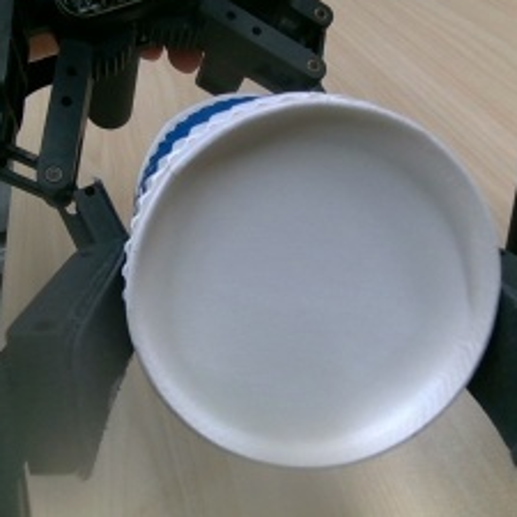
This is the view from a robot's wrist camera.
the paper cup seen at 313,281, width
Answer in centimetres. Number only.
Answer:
5.8
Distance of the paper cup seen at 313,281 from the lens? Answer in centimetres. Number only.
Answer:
8.0
